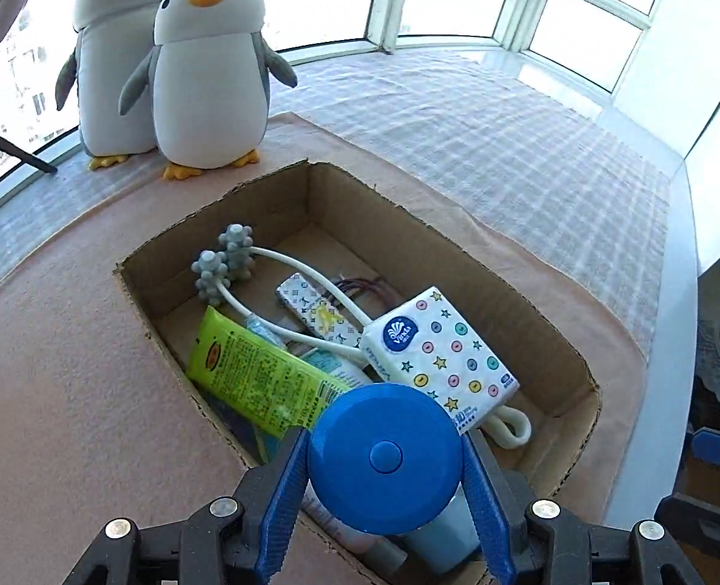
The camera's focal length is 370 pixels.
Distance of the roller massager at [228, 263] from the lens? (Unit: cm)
About 24 centimeters from the camera.

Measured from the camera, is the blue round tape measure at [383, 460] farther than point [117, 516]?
no

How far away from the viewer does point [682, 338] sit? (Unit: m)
About 0.31 meters from the camera.

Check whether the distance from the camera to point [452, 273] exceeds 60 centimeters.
no

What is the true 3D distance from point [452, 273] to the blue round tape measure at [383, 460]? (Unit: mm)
Around 161 millimeters.

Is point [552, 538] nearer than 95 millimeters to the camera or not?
yes

